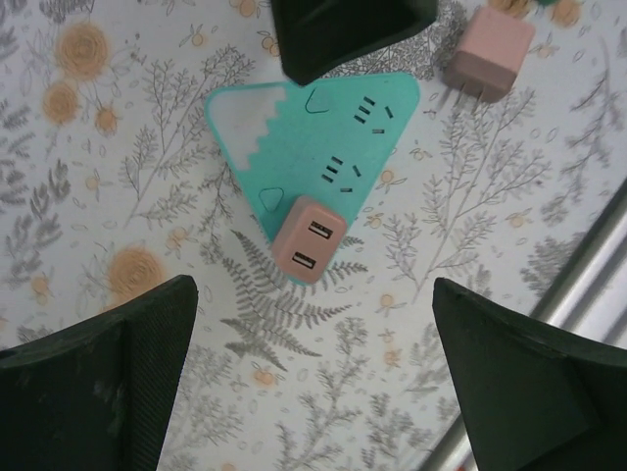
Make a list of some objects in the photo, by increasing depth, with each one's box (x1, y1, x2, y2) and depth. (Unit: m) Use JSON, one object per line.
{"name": "pink block", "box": [271, 196, 348, 284], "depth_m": 0.199}
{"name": "pink block", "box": [444, 7, 535, 102], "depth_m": 0.240}
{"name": "teal triangular board", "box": [205, 73, 419, 241], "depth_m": 0.240}

